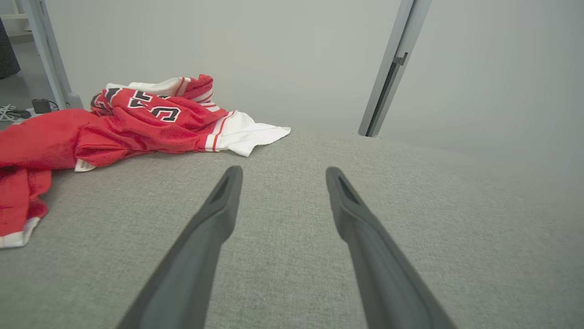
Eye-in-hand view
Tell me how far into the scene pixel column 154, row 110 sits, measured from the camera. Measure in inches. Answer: 12.2 inches
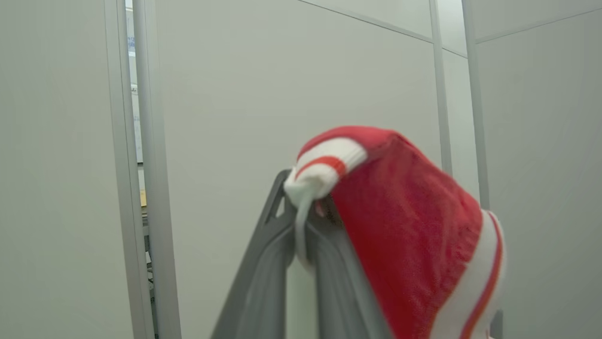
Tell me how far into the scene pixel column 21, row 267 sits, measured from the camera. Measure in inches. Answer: 15.3 inches
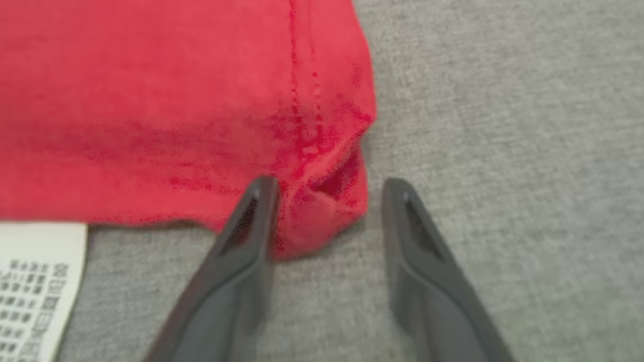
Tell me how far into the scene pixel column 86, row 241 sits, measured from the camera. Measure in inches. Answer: 4.0 inches
